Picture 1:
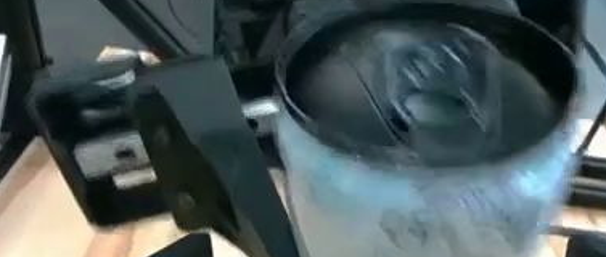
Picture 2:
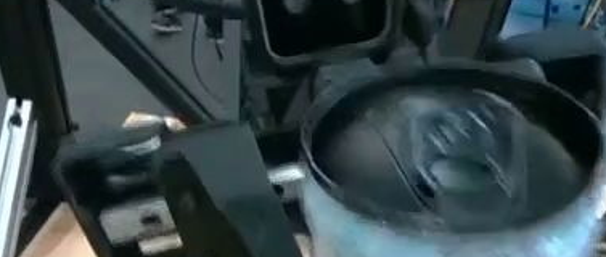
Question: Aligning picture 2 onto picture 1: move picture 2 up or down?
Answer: up

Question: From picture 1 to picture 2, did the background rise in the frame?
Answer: no

